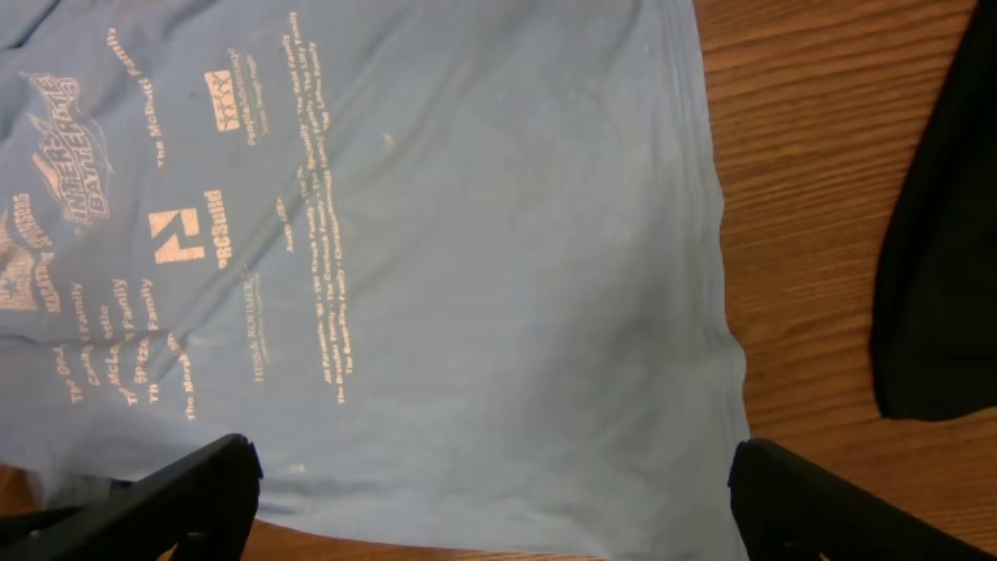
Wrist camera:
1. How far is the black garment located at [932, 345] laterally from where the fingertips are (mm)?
right 232
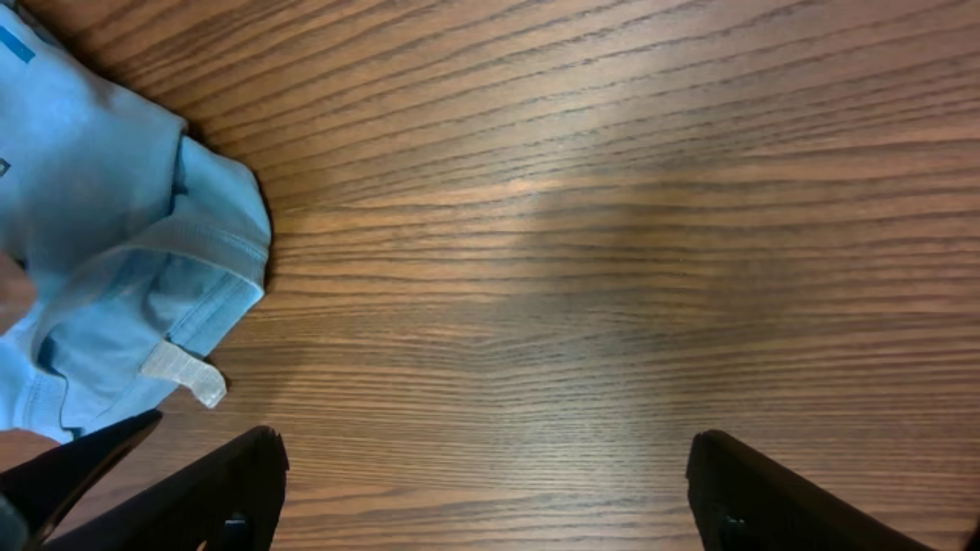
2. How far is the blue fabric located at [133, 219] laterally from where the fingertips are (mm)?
left 175
